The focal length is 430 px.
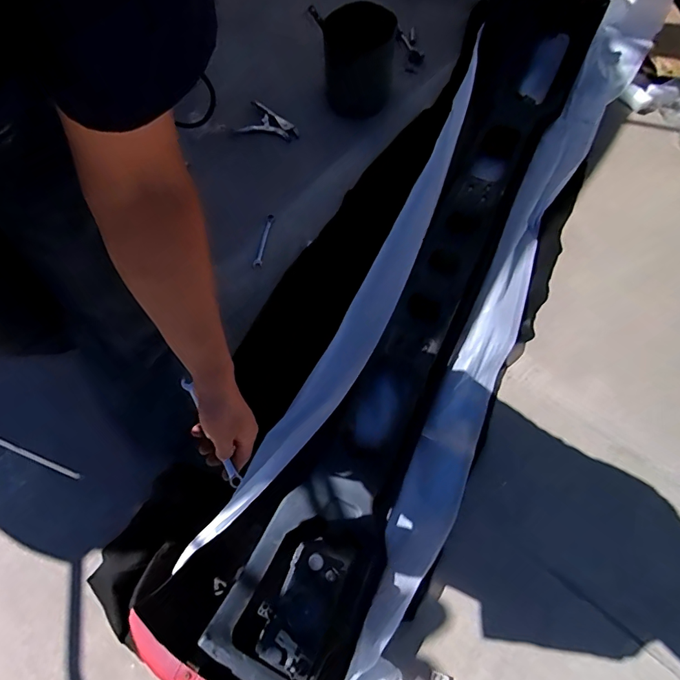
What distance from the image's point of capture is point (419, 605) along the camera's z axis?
851mm

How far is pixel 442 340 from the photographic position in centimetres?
102.4

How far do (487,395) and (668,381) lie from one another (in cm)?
54.5

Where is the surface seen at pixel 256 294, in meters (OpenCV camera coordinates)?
(-0.237, -0.127, 1.214)

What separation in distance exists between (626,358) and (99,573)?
139.4 centimetres

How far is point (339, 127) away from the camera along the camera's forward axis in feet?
4.951

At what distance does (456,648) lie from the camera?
0.819m

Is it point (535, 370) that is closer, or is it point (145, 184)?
point (145, 184)

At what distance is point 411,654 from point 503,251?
0.948 meters

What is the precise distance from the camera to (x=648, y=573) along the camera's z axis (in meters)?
0.872

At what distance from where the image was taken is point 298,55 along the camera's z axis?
6.139ft

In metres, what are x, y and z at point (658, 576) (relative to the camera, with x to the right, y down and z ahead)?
(0.638, 0.475, 0.870)

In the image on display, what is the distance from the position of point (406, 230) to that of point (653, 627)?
1022 mm

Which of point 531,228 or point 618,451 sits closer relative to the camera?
point 618,451

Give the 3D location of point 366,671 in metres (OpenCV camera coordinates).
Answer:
(0.044, 0.579, 0.737)

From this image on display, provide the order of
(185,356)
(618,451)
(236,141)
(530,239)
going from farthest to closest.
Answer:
(236,141)
(530,239)
(618,451)
(185,356)

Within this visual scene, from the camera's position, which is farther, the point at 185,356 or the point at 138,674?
the point at 138,674

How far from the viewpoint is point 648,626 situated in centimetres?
83.0

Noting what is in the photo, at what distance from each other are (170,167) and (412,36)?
1.660 metres

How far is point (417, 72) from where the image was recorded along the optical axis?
155.5 centimetres

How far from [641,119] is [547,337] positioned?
769mm

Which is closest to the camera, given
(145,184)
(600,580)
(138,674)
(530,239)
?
(145,184)

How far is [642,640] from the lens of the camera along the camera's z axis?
0.819m
